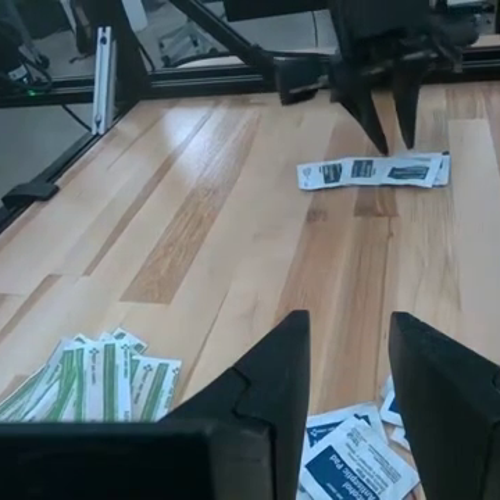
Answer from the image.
[request] Poking the white antiseptic packet at pixel <354, 470> so it moves away from the image's vertical centre line: left or right side?
[reply] Left.
[request] Of left or right, which half of the picture contains the white antiseptic packet at pixel <354, 470>?
[reply] Right.
